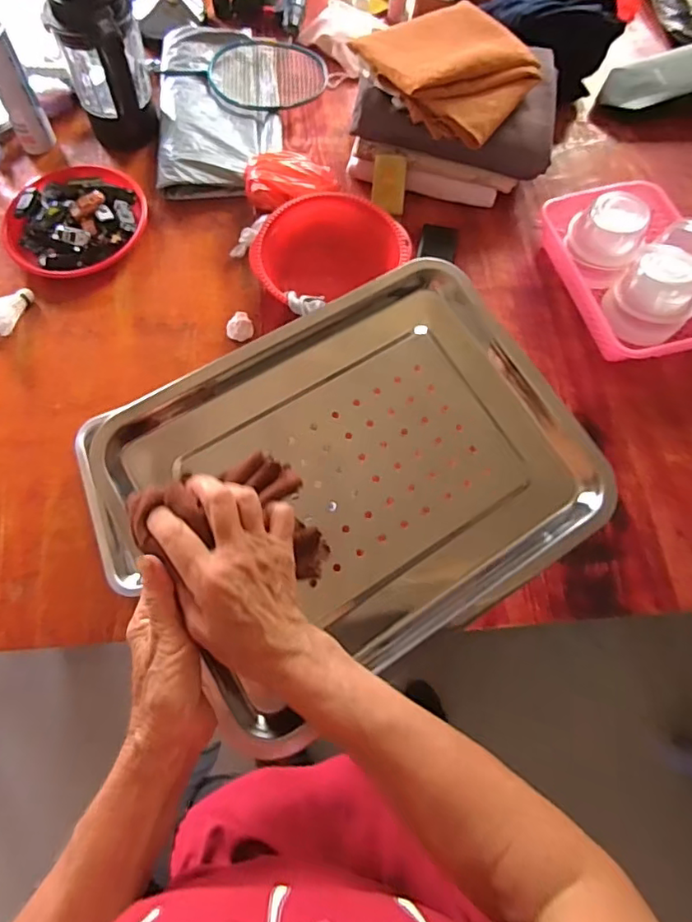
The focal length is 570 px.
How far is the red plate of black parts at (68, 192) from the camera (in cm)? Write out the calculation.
Edge pixels: (3, 221), (147, 221)
Real size ≈ 25.7 cm
Size in the image = 147 − 3 = 144 px
Distance = focal length × real size ÷ size in the image = 570 × 25.7 ÷ 144 = 101.7 cm
